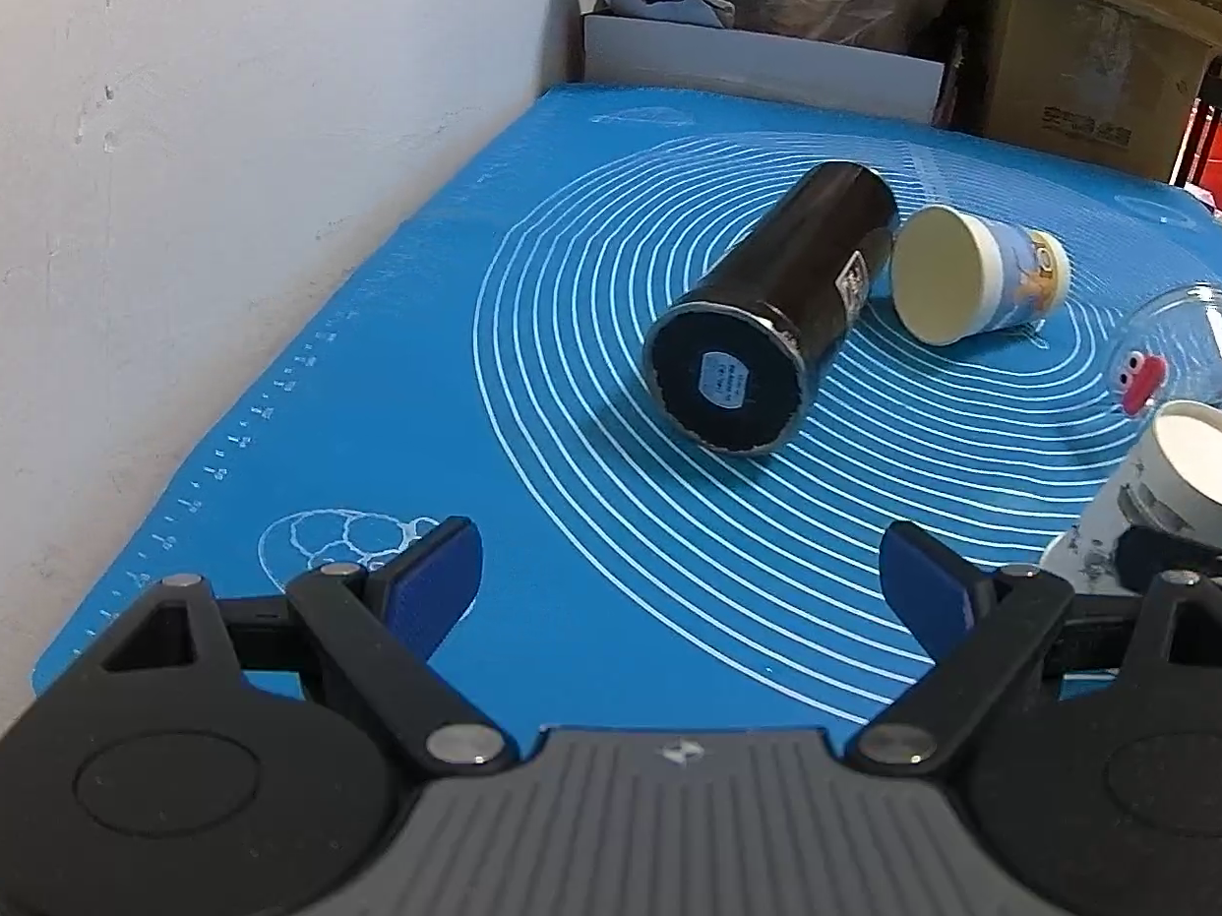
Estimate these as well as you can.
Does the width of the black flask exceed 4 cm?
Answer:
Yes
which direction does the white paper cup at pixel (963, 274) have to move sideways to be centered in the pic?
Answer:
Left
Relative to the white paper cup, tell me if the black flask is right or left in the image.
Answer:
Left
